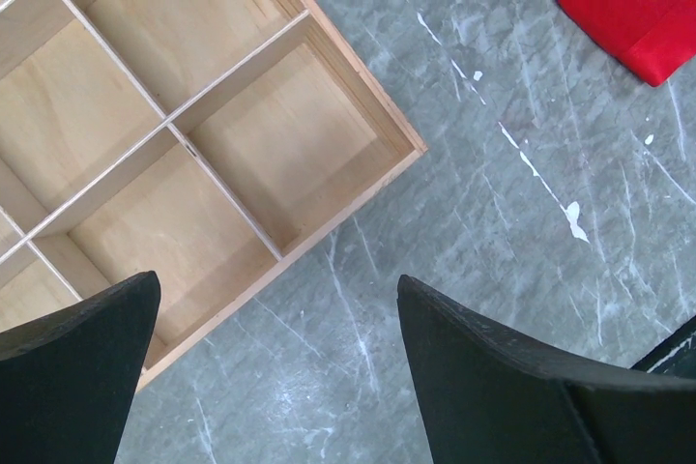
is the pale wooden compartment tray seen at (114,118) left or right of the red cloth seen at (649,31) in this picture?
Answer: left
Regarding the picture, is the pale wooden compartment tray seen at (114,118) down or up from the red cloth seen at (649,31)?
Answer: down
